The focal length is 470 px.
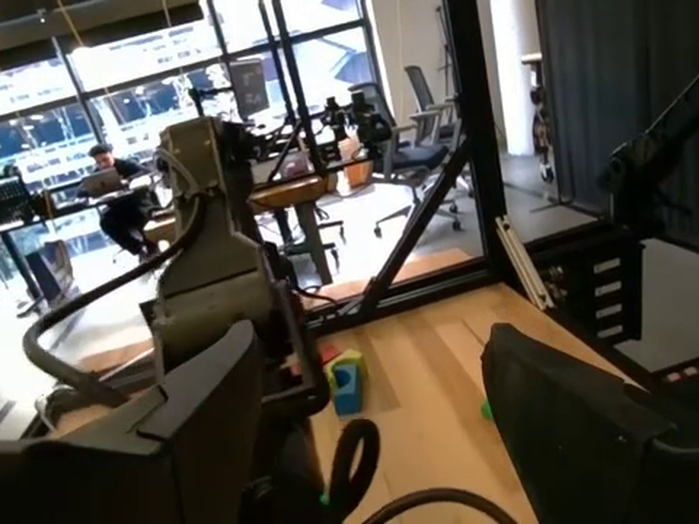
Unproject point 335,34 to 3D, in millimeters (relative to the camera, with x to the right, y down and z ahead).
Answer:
(-116, -1846, 3821)

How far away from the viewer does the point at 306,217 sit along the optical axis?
230.8 cm

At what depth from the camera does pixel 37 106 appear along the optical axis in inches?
140.56

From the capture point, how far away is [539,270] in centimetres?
75.8

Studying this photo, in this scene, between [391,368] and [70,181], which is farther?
[70,181]

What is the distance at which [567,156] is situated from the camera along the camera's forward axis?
311.5 centimetres

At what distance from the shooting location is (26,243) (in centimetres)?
370.2

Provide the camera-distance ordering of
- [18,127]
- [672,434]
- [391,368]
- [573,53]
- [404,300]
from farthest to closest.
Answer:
1. [18,127]
2. [573,53]
3. [404,300]
4. [391,368]
5. [672,434]

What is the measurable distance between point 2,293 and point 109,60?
2.137m

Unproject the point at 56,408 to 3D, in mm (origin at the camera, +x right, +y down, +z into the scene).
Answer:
(-449, 224, 693)

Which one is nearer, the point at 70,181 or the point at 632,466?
the point at 632,466

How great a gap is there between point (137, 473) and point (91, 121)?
428.0 cm

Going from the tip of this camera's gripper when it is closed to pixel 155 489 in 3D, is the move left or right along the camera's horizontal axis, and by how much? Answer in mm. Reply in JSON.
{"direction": "left", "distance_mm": 28}

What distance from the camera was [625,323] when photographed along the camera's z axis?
31.65 inches

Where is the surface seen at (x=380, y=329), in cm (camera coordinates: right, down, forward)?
(4.6, 10.1, 70.6)

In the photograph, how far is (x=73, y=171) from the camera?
12.083ft

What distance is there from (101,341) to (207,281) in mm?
3306

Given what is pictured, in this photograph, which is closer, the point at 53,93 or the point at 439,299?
the point at 439,299

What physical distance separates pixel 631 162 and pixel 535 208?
2763mm

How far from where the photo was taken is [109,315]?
3.514 meters

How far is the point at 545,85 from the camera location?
3.129 m

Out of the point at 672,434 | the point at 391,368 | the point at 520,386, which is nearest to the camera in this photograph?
the point at 672,434

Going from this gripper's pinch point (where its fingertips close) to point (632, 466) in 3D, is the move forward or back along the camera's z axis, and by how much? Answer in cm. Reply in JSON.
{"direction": "back", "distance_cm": 4.8}

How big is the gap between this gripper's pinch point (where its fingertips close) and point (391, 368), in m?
0.516

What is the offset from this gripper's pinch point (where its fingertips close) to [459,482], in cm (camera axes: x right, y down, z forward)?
(9.4, 17.8, 31.5)

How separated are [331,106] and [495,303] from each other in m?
1.947

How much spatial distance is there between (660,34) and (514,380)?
8.654 feet
